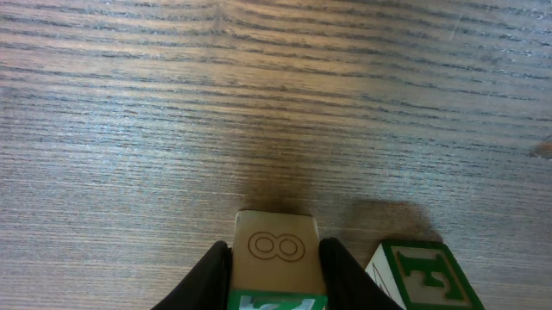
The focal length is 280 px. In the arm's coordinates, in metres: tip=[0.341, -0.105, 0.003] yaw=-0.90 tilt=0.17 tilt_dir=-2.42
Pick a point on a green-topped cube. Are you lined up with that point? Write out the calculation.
Green-topped cube: pixel (276, 245)
Where the gripper would land: (274, 254)
Gap right in the image ≈ 0.001 m
Gap up in the image ≈ 0.007 m
Image right, in the arm's axes = (cos(yaw), sin(yaw)) = (cos(-0.90), sin(-0.90)) = (0.622, -0.783)
Image up, in the arm's axes = (-sin(yaw), cos(yaw)) = (0.783, 0.622)
Move = gap right * image right + gap up * image up = 0.001 * (0.622, -0.783) + 0.007 * (0.783, 0.622) = (0.006, 0.004) m
Target = tip + move = (0.341, -0.105) + (0.006, 0.004) = (0.347, -0.101) m
Distance to move = sqrt(0.006^2 + 0.004^2) = 0.007 m
Lined up (within 0.02 m)? 0.007 < 0.02, so yes
